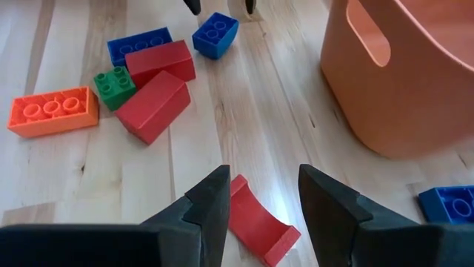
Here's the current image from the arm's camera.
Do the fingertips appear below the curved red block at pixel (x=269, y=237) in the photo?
No
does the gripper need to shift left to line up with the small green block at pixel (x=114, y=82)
Yes
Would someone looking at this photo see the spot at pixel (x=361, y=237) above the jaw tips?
No
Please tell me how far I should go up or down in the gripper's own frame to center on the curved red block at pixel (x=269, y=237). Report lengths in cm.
Down 7 cm
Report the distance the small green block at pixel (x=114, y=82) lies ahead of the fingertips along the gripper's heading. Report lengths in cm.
~14 cm
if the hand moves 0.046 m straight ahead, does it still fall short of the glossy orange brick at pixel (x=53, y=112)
Yes
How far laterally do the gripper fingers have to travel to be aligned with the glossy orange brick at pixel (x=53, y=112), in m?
Left 0.17 m
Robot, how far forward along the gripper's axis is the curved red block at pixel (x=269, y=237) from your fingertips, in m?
~0.04 m
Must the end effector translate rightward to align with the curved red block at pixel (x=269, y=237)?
Yes
